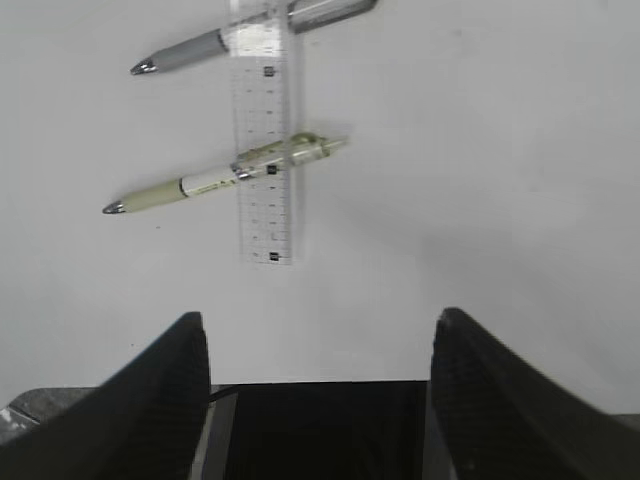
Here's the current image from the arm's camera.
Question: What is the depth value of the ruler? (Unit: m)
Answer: About 0.26 m

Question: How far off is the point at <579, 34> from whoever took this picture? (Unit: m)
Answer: About 0.23 m

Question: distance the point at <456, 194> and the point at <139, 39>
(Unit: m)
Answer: About 0.19 m

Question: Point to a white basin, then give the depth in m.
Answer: No white basin in view, so I can't say.

